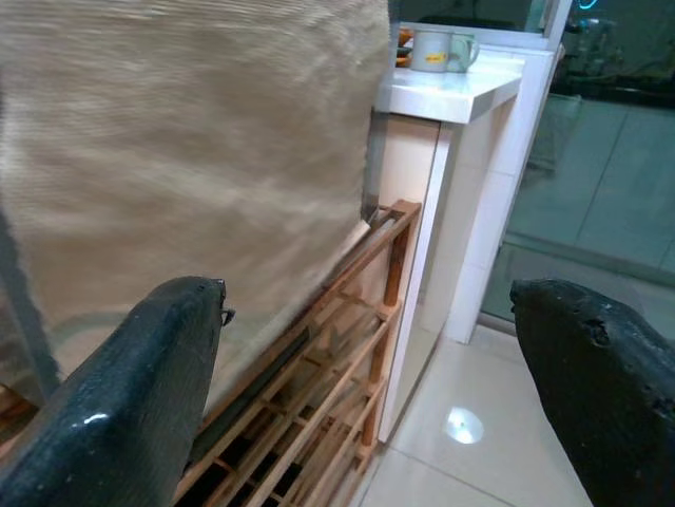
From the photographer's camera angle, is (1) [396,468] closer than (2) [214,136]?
No

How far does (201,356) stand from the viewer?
0.084m

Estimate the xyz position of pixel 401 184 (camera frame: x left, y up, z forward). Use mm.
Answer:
(-96, 97, 648)

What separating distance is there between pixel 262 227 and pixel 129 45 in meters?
0.144

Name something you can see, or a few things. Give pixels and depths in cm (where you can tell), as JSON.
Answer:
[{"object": "white counter", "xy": [463, 91]}, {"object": "mug", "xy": [438, 49], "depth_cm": 83.8}]

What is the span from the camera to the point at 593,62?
1018 mm

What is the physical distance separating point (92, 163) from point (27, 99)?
0.103 ft

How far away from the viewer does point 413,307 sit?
0.740 m

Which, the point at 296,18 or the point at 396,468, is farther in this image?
the point at 396,468

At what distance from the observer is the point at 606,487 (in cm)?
7.0

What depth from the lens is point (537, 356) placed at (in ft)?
0.298

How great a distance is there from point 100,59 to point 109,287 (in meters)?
0.105

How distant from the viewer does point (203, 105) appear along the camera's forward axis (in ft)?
0.731

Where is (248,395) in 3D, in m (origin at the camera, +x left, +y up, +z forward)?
(0.079, -0.129, 0.370)

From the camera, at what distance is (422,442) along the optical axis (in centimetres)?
93.4

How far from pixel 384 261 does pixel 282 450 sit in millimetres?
305

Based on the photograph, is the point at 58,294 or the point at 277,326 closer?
the point at 58,294

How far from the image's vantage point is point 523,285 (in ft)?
0.320
